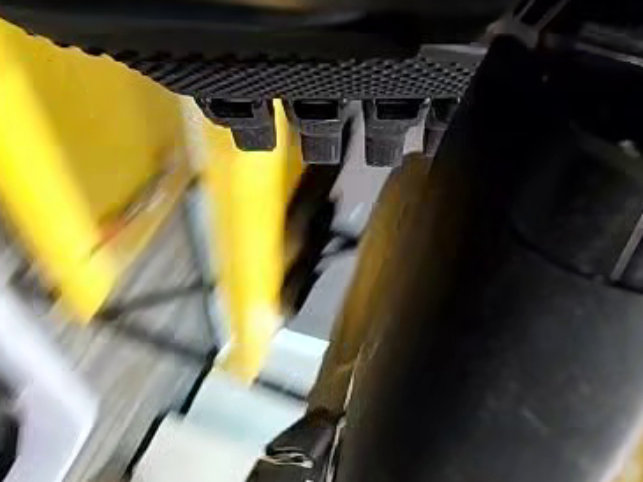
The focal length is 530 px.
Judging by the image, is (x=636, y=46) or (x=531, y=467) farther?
(x=531, y=467)

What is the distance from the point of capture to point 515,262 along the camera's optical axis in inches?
2.36

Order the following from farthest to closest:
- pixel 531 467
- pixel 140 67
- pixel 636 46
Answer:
1. pixel 140 67
2. pixel 531 467
3. pixel 636 46

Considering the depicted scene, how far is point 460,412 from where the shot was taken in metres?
0.071

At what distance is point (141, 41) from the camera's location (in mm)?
71

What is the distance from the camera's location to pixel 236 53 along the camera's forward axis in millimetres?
82

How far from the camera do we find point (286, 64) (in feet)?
0.308

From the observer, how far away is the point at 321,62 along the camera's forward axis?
87mm

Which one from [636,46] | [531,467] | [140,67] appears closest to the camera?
[636,46]

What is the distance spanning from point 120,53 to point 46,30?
1.2 cm

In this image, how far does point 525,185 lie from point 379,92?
6.1 centimetres

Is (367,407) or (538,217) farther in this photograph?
(367,407)

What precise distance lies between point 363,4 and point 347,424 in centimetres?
7.2

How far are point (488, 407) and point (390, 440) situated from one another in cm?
2.0

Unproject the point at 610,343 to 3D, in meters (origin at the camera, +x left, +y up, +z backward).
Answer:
(-0.033, -0.012, -0.060)

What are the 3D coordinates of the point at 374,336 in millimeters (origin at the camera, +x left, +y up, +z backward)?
(-8, -15, -84)

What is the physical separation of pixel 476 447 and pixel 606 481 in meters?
0.020

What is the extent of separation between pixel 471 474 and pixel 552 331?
0.088 feet

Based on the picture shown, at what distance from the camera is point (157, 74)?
0.329 feet

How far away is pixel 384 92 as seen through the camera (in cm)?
10.3

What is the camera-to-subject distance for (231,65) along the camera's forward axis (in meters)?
0.094

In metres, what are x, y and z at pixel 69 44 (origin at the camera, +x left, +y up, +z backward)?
(0.035, 0.027, -0.075)
